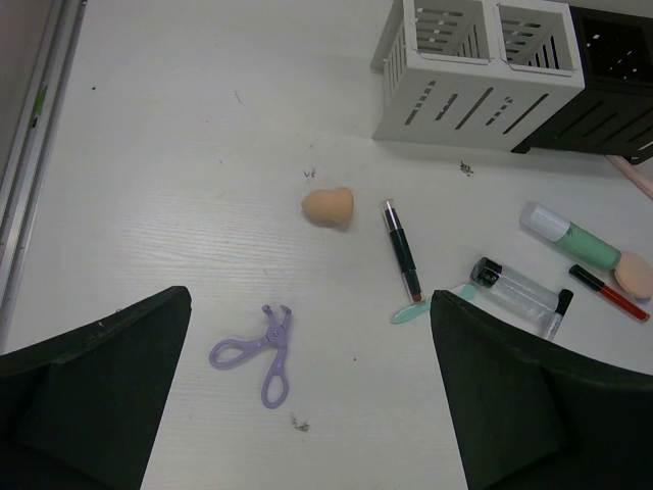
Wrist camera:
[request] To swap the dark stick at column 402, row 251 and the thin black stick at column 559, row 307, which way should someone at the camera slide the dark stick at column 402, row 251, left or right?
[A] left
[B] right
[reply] [B] right
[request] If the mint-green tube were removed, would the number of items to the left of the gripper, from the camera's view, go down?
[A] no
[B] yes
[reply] [A] no
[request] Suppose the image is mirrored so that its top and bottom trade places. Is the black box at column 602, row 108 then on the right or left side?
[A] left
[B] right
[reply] [B] right
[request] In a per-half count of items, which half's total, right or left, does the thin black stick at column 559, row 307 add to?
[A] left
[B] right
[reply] [B] right
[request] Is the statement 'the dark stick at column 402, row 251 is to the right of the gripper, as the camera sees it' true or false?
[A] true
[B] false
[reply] [A] true
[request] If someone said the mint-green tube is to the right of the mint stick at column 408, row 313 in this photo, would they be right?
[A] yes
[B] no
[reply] [A] yes
